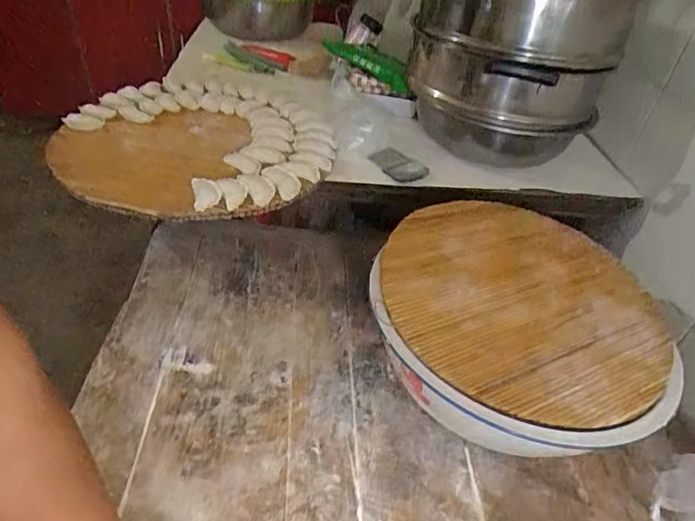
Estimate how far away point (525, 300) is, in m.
0.613
